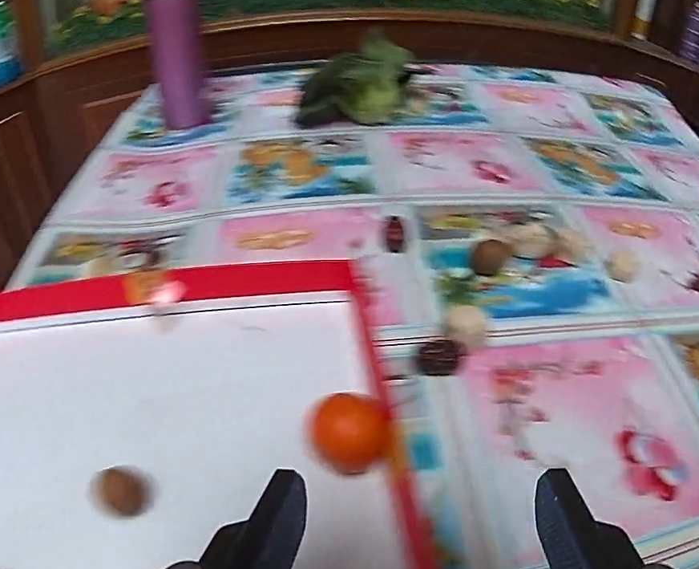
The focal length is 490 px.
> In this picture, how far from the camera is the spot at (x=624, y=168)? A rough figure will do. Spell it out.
Four hundred fifty-nine millimetres.
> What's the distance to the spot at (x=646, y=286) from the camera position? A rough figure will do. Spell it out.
Three hundred seven millimetres.
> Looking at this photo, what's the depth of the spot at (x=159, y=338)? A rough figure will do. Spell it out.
Two hundred sixty-five millimetres.
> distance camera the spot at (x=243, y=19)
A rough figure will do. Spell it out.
One thousand one hundred seventy-one millimetres.
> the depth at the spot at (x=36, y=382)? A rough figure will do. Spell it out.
Two hundred thirty-seven millimetres.
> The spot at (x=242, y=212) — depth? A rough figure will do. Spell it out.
Three hundred seventy-seven millimetres.
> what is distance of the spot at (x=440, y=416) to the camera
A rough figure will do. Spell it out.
Two hundred thirty millimetres.
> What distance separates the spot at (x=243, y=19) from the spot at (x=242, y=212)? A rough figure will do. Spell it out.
One thousand fifty-three millimetres.
